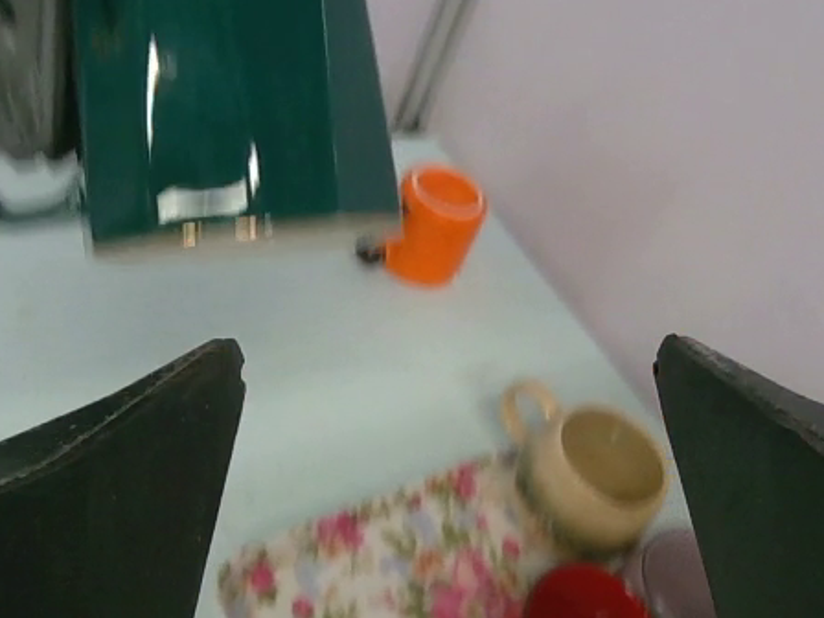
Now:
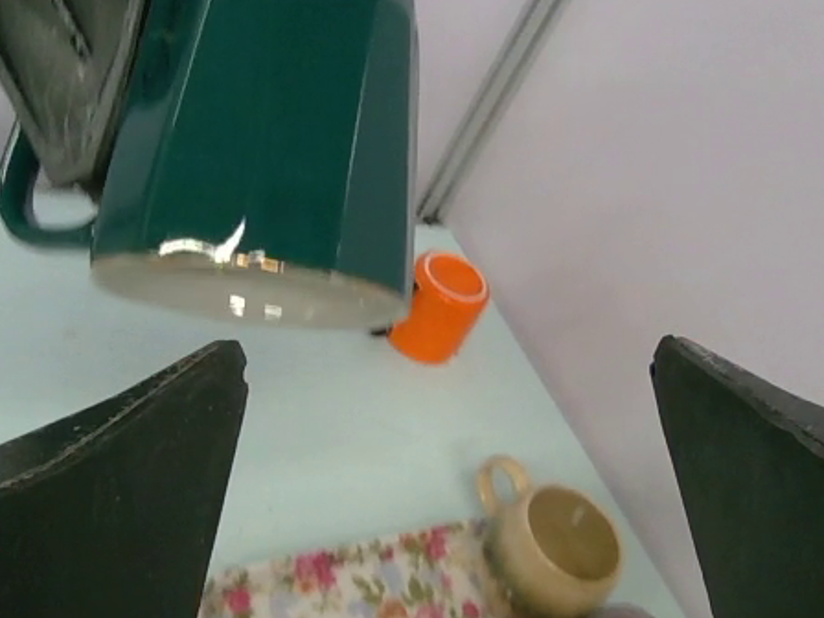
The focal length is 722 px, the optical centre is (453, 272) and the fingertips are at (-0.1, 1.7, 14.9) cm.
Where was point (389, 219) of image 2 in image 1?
[376, 150]
